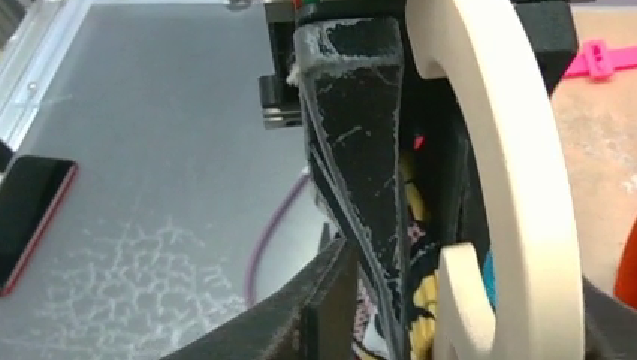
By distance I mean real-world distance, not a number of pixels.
| measured distance pixel (486, 66) to pixel (407, 354) | 12 centimeters |
| pixel (287, 35) depth value | 18 centimeters |
| pixel (537, 303) camera depth | 7 centimeters |
| pixel (615, 150) compared to pixel (486, 66), nearer | Pixel (486, 66) |
